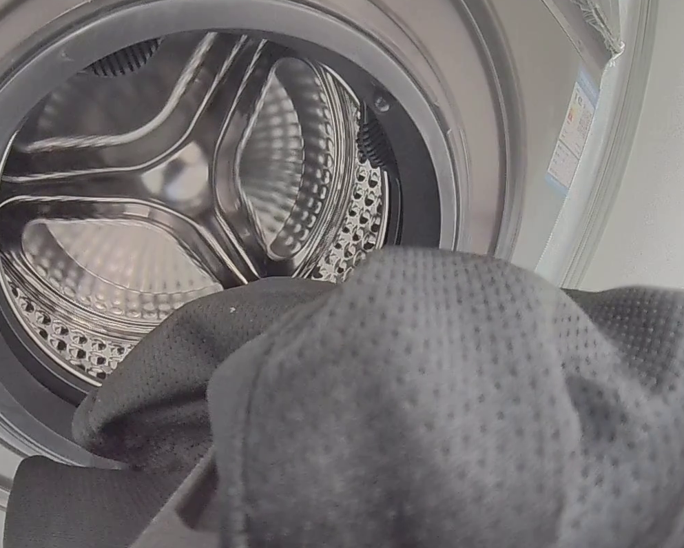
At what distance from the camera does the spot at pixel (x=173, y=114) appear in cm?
35.3 cm.
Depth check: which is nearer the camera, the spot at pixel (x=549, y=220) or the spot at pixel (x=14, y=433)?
The spot at pixel (x=14, y=433).
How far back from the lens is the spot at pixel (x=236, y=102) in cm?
38.9 cm.
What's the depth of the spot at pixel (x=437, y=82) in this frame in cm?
18.9 cm.
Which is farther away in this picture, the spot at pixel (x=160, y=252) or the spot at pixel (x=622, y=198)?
The spot at pixel (x=622, y=198).
